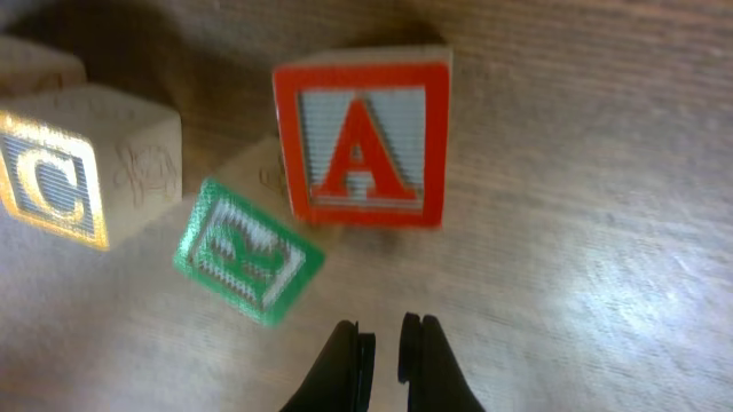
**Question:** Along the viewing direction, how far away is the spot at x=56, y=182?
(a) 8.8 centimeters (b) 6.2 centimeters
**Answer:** a

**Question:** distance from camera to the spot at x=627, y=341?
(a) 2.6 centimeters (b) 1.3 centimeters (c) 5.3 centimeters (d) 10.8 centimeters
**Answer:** d

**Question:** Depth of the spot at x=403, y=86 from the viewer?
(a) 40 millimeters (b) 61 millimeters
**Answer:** b

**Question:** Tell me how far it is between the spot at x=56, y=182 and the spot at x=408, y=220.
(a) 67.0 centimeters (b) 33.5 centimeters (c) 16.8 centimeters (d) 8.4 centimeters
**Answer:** d

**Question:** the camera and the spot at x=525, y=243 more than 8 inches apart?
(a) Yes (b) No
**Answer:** b

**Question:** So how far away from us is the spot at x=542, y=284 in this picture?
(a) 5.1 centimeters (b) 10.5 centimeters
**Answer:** b

